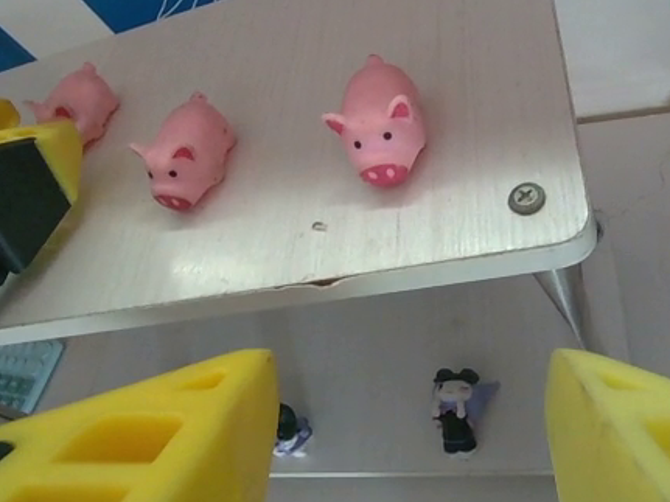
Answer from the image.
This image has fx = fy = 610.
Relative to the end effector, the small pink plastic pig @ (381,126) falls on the left.
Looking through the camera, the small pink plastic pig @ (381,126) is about 21.3 centimetres away.
